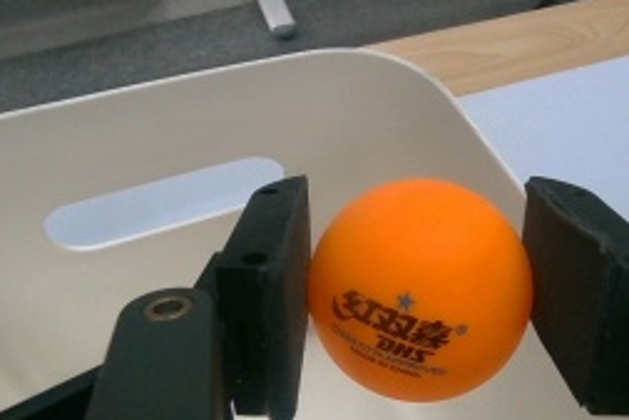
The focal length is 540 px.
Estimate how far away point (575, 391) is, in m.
0.093
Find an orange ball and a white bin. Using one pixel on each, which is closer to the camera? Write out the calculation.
Orange ball: pixel (421, 292), depth ≈ 9.8 cm
White bin: pixel (6, 157), depth ≈ 15.6 cm
Comparison: 9.8 < 15.6
Closer to the camera: orange ball
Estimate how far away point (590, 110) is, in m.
0.381
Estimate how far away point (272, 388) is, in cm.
8.8
